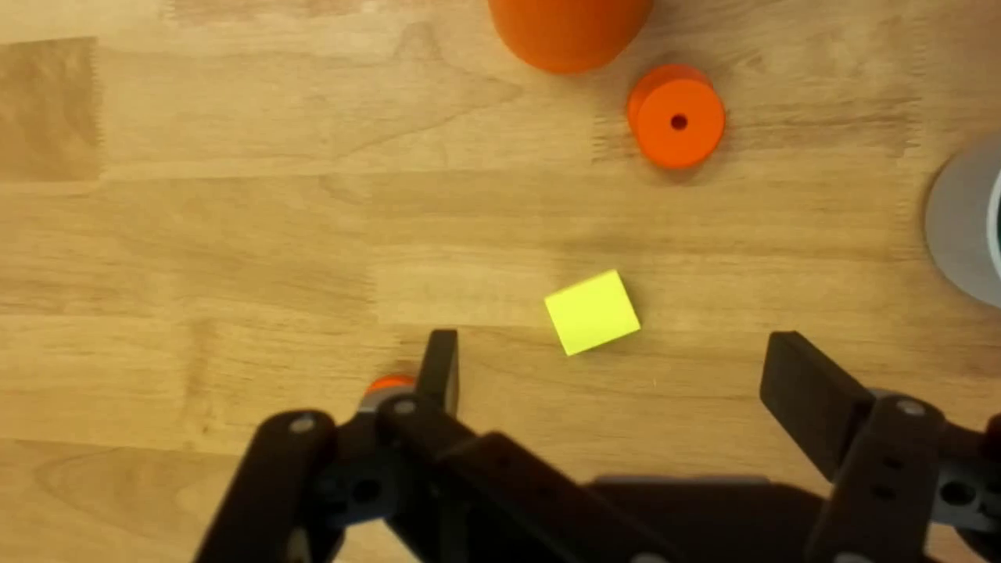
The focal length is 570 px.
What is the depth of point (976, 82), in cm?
23.5
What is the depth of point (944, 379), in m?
0.248
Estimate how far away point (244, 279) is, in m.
0.307
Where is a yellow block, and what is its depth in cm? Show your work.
Position in the image: (592, 313)
Edges: (555, 327), (628, 298)
Size in pixels = sqrt((628 - 555)^2 + (327 - 298)^2) = 79 px
Physical size ≈ 3.3 cm
Depth = focal length * physical size / size in pixels = 570 * 3.3 / 79 = 23.8 cm
